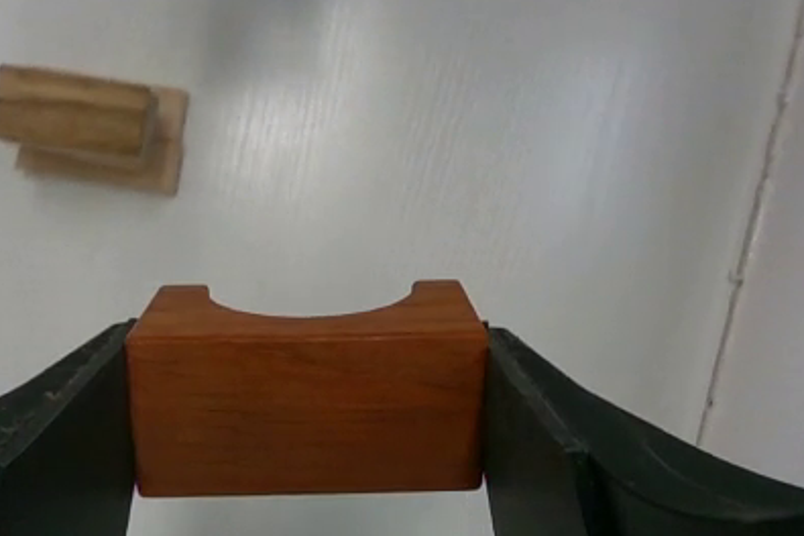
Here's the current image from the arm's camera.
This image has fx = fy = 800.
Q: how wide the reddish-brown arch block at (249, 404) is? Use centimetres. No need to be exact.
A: Roughly 3cm.
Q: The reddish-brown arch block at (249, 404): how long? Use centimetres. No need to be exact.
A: It measures roughly 6cm.
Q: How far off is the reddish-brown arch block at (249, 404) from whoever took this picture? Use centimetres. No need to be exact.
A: The reddish-brown arch block at (249, 404) sits about 13cm away.
